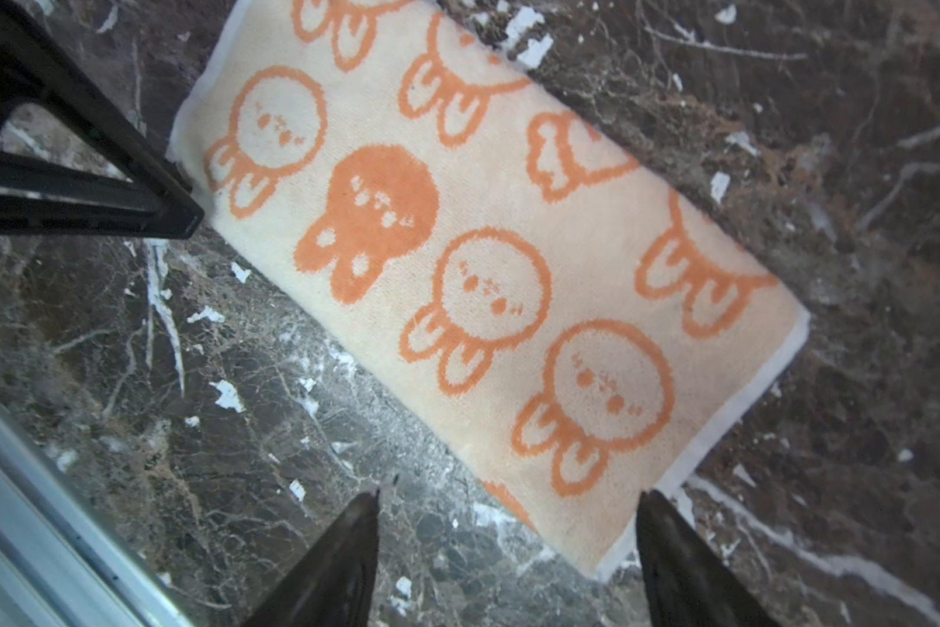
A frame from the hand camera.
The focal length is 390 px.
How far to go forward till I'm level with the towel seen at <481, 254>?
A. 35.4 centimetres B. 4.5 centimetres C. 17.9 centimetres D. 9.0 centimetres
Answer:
D
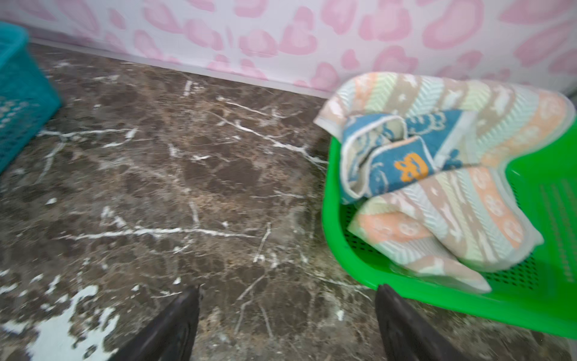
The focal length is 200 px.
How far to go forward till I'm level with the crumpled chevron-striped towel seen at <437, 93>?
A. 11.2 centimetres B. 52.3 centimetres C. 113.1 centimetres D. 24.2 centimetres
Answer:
D
